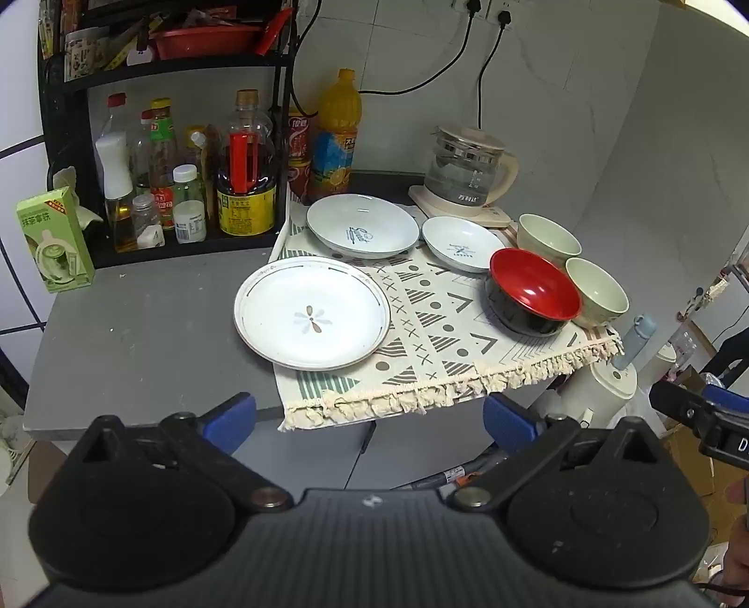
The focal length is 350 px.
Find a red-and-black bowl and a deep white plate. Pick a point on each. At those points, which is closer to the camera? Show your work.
Red-and-black bowl: at (534, 290), depth ≈ 56.1 cm
Deep white plate: at (363, 226), depth ≈ 65.0 cm
Compare the depths: 56.1 < 65.0
Answer: red-and-black bowl
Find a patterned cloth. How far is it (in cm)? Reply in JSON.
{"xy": [422, 328], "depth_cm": 49.2}
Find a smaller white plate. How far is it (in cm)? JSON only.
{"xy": [461, 243], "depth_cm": 67.2}
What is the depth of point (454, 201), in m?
0.694
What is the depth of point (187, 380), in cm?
36.7
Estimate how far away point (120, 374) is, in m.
0.347
